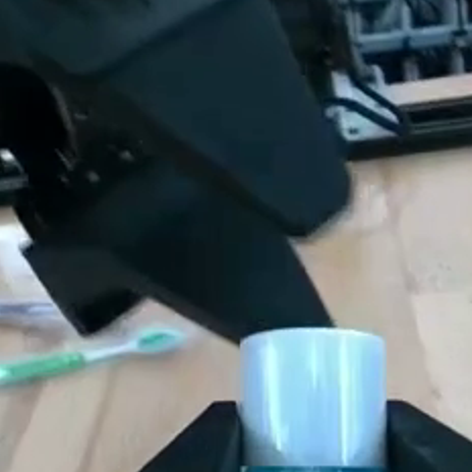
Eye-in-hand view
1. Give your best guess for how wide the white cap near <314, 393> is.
About 2 centimetres across.
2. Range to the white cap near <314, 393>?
Approximately 9 centimetres.
